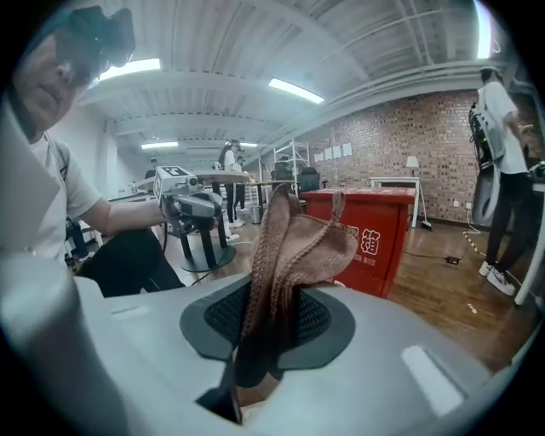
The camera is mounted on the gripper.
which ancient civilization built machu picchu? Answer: the inca
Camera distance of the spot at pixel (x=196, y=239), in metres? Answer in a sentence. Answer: From the lens, the spot at pixel (x=196, y=239) is about 1.51 metres away.
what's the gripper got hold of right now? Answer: it's holding a piece of brown, textured cloth.
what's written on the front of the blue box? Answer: the box is actually red, and it has white characters on its front.
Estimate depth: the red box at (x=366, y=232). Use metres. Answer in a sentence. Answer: Seen from the camera, the red box at (x=366, y=232) lies at a depth of 0.27 metres.
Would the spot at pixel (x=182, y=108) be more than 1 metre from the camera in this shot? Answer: yes
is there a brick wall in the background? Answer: yes, there is
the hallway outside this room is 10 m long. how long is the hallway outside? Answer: the hallway is 10 m long.
